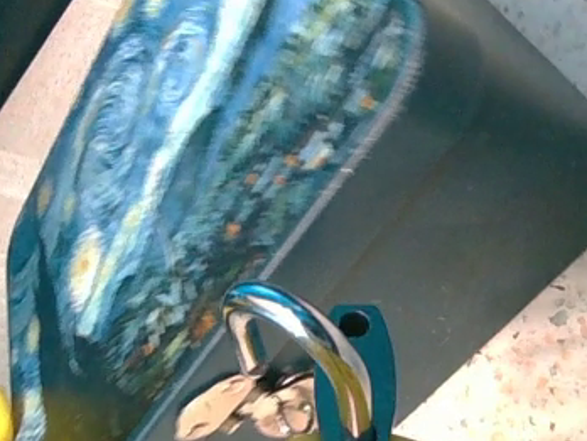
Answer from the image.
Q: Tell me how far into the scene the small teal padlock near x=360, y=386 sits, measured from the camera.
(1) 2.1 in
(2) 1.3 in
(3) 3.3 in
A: 3
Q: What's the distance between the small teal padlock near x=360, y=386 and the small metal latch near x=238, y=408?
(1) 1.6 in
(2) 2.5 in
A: 2
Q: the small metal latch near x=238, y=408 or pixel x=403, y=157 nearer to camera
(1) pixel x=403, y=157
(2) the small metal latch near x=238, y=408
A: 1
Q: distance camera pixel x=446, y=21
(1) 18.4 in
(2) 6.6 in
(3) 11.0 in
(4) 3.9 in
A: 4
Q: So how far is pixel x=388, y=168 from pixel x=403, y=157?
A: 0.1 in.
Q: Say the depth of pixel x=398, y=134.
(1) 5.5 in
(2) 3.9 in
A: 2
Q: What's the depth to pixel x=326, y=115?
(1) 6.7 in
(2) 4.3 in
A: 2
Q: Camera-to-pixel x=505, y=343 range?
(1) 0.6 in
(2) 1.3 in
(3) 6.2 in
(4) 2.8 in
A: 3
